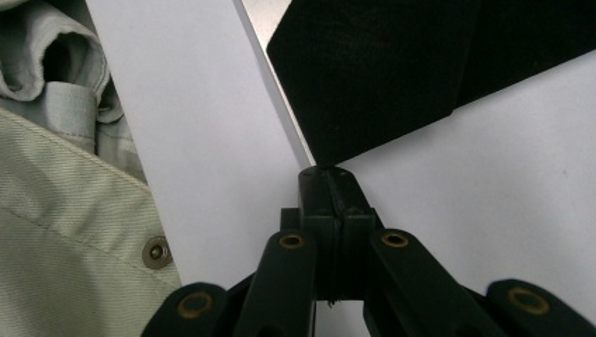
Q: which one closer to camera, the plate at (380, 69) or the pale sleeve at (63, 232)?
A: The plate is nearer.
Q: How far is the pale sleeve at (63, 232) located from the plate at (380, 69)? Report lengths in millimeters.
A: Close to 153 mm.
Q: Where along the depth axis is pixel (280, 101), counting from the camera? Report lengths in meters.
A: It's roughly 0.111 m from the lens.
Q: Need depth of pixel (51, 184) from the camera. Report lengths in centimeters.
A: It's roughly 13.9 cm from the lens.
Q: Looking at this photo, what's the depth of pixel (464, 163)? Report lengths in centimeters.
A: Roughly 10.4 cm from the viewpoint.
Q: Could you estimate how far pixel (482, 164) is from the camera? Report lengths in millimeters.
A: Roughly 103 mm.
